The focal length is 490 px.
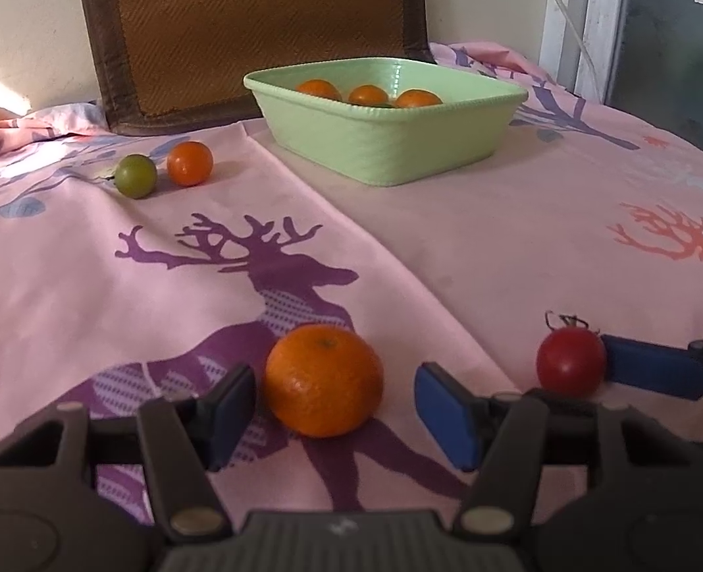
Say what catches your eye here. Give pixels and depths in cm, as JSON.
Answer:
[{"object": "pink deer-print cloth", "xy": [495, 229], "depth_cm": 26.2}, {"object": "green dish", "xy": [397, 137], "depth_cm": 26.7}, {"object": "small orange fruit", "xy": [189, 163], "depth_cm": 28.4}, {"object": "green fruit", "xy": [135, 175], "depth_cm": 26.9}]

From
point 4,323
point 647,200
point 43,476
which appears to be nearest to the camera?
point 43,476

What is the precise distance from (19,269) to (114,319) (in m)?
0.081

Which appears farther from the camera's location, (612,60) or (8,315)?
(612,60)

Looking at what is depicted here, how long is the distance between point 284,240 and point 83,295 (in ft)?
0.338

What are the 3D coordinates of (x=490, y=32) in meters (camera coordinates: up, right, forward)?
(0.357, 0.199, 0.611)

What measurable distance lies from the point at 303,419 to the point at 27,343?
0.125 meters

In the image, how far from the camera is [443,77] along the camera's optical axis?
15.43 inches

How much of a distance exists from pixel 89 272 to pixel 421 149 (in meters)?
0.199

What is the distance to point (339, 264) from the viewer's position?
22.9cm

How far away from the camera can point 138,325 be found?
187 millimetres

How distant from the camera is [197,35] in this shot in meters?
0.434

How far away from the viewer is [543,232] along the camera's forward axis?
26.3 cm

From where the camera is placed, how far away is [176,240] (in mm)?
239

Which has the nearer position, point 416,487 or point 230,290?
point 416,487

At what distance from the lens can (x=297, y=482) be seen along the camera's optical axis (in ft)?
0.459

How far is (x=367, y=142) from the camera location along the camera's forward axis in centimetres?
27.2

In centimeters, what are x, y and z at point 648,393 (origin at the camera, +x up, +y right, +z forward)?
(-4.5, 12.0, 16.9)
